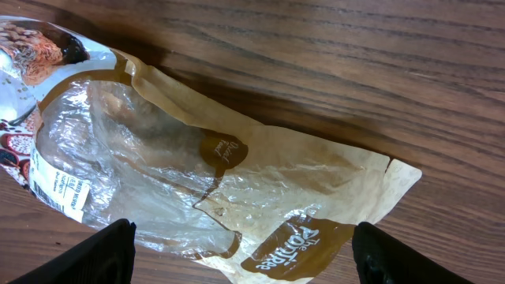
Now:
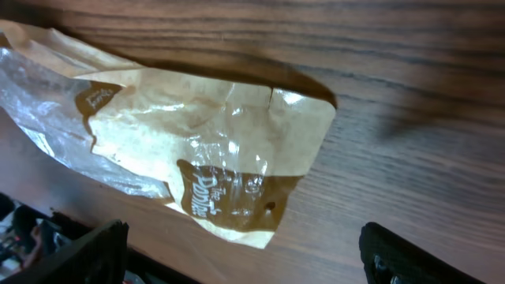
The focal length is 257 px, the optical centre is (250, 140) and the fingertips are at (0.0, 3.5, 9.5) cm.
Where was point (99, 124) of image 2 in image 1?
[236, 179]
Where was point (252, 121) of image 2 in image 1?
[375, 182]
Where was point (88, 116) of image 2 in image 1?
[224, 169]
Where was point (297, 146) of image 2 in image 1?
[386, 201]
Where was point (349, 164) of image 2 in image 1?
[410, 214]
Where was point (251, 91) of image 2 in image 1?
[380, 159]
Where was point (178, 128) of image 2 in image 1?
[321, 187]
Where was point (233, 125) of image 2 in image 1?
[364, 184]
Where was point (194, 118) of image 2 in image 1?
[335, 178]
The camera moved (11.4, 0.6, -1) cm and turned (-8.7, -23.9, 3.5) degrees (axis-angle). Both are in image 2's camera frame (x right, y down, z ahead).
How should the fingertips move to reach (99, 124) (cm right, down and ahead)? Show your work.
Match in image 1: (236, 179)
Lens distortion: small
Corrected for the turn = (236, 179) rotated by (8.7, 23.9, -3.5) degrees = (349, 138)
Shift in x = 349 − 99 = 250 px
Pixels from centre = 349 − 250 = 99 px
Depth = (focal length × move right − pixels from centre × move ahead) / shift = (257 × 11.4 − 99 × (-1)) / 250 = (2929.8 − (-99)) / 250 = 3028.8 / 250 = 12.1 cm
Right of the camera = (x − centre x) × depth / focal length = (99 − 250) × 12.1 / 257 = -7.1 cm
Down from the camera = (y − centre y) × depth / focal length = (124 − 140) × 12.1 / 257 = -0.8 cm
Offset = (right, down, depth) − fingertips = (-7.1, -0.8, 12.1) − (0.0, 3.5, 9.5) = (-7.1, -4.3, 2.6) cm
Would the fingertips close on that exact spot? no
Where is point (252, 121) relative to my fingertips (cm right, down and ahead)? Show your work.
Match in image 1: (375, 182)
Lens distortion: small
Corrected for the turn = (375, 182) rotated by (8.7, 23.9, -3.5) degrees = (553, 136)
Shift in x = 553 − 252 = 301 px
Pixels from centre = 553 − 250 = 303 px
Depth = (focal length × move right − pixels from centre × move ahead) / shift = (257 × 11.4 − 303 × (-1)) / 301 = (2929.8 − (-303)) / 301 = 3232.8 / 301 = 10.7 cm
Right of the camera = (x − centre x) × depth / focal length = (252 − 250) × 10.7 / 257 = 0.1 cm
Down from the camera = (y − centre y) × depth / focal length = (121 − 140) × 10.7 / 257 = -0.8 cm
Offset = (right, down, depth) − fingertips = (0.1, -0.8, 10.7) − (0.0, 3.5, 9.5) = (0.1, -4.3, 1.2) cm
Would the fingertips close on that exact spot? no
